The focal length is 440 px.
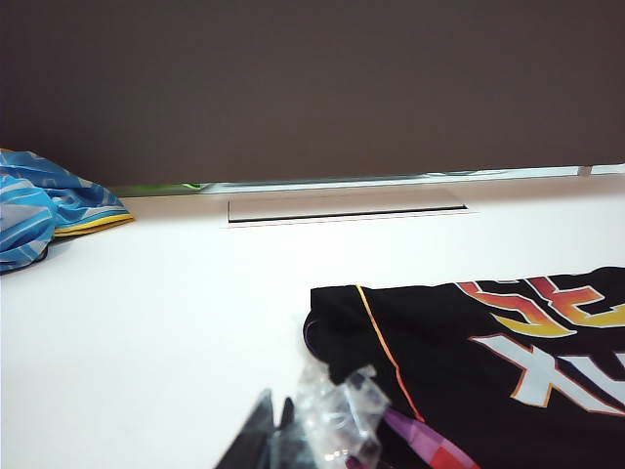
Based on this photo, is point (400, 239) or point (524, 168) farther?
point (524, 168)

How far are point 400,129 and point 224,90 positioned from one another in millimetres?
299

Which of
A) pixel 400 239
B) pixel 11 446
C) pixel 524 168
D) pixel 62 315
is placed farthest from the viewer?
pixel 524 168

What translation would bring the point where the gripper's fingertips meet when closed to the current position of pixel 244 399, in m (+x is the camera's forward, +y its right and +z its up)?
(0.242, -0.048, -0.086)

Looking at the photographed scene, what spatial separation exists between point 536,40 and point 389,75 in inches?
9.71

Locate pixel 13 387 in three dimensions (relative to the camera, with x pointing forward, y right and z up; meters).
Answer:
(0.346, -0.240, -0.118)

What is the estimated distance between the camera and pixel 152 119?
68.8cm

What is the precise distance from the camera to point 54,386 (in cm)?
34.8

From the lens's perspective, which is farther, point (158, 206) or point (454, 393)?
point (158, 206)

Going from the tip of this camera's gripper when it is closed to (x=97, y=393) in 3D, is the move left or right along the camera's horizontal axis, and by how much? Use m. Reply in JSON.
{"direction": "left", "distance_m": 0.162}

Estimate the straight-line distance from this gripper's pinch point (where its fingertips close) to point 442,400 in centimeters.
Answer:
23.1

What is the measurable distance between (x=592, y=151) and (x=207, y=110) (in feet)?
2.341

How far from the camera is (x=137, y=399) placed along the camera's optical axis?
33.6 centimetres

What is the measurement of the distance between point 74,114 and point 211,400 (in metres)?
0.533

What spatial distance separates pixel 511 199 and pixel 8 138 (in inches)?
31.65

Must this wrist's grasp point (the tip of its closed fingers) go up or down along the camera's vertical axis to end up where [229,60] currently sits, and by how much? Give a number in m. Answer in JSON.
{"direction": "up", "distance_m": 0.297}

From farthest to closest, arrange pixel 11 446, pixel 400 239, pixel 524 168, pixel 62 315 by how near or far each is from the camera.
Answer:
pixel 524 168, pixel 400 239, pixel 62 315, pixel 11 446

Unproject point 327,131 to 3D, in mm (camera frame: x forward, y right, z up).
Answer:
(742, 11, 175)

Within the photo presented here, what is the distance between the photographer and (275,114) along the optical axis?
0.713 meters

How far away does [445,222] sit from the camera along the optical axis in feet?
2.168

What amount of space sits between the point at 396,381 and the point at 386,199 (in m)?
0.471

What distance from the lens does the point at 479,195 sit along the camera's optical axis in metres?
0.772

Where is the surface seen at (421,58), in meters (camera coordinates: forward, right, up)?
(0.701, 0.158, 0.280)

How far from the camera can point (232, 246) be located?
58.2cm

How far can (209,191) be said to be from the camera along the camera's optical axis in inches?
30.85

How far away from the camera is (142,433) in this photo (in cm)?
30.7
